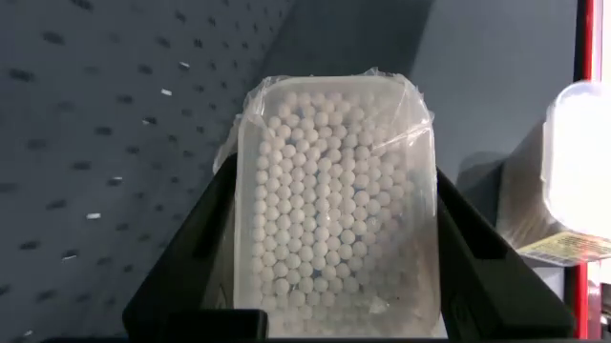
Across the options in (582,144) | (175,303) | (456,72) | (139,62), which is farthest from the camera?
(456,72)

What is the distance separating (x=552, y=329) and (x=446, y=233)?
0.115 feet

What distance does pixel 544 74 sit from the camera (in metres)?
0.27

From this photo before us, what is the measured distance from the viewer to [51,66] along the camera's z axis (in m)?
0.17

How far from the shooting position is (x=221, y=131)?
310 mm

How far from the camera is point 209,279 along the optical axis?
79 mm

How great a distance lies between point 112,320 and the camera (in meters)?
0.24

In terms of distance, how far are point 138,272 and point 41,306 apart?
0.216ft

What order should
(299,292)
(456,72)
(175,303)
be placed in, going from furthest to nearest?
(456,72), (299,292), (175,303)

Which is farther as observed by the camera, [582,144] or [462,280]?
[582,144]

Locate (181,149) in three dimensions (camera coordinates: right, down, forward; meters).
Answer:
(-0.104, -0.024, 0.269)

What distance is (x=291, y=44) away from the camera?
0.36 meters

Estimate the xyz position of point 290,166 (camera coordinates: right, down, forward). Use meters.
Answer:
(-0.005, -0.004, 0.104)

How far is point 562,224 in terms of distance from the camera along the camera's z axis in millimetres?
154

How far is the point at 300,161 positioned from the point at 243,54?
0.832ft

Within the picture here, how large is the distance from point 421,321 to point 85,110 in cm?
21.2

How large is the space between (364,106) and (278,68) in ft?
0.86

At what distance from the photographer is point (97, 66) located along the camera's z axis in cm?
19.2

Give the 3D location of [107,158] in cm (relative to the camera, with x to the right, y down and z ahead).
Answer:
(-13.2, -1.3, 21.1)

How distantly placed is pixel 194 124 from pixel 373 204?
21.7 centimetres

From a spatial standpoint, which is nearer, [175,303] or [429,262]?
[175,303]

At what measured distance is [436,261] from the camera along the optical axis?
100 mm

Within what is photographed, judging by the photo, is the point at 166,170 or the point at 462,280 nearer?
the point at 462,280
